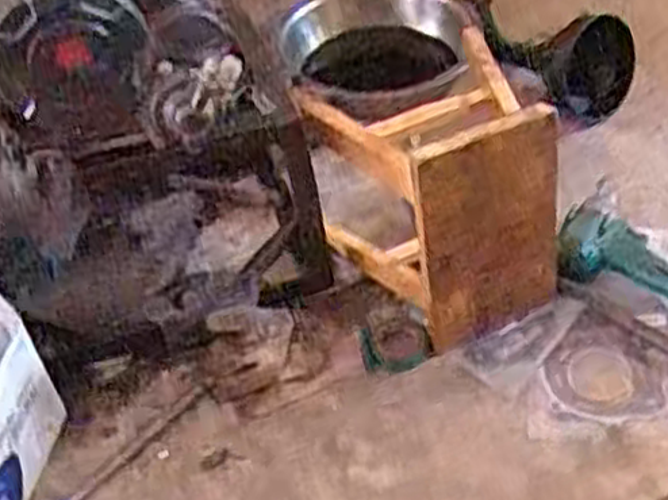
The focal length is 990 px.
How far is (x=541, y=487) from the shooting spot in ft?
3.176

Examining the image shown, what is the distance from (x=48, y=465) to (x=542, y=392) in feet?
1.711

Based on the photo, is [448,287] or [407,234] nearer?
[448,287]

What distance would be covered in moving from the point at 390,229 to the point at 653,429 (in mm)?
413

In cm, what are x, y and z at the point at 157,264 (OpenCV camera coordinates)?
(-20.8, 1.8, 120.6)

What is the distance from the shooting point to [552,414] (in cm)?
102.3

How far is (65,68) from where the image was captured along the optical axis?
0.902 meters

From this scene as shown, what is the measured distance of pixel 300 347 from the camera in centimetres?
113.7

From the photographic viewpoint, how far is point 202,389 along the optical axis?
1108 mm

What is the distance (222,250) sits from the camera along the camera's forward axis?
50.23 inches

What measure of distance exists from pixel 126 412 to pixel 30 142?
0.298m

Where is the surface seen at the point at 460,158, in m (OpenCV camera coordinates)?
(0.125, -0.090, 0.975)

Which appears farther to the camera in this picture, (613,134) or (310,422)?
(613,134)

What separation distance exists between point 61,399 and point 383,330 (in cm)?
35.6

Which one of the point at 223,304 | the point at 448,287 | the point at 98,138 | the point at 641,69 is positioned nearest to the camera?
the point at 98,138

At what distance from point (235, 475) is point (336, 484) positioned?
0.351 feet

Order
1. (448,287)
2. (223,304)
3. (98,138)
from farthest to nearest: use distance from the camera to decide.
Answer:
(223,304)
(448,287)
(98,138)

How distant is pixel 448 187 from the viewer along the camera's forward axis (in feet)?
3.283

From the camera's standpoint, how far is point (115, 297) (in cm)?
121.4

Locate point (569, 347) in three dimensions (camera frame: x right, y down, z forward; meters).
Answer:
(0.263, 0.109, 1.078)

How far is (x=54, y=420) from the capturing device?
41.69 inches

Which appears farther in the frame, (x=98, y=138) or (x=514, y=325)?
(x=514, y=325)

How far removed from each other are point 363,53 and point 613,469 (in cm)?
83.8
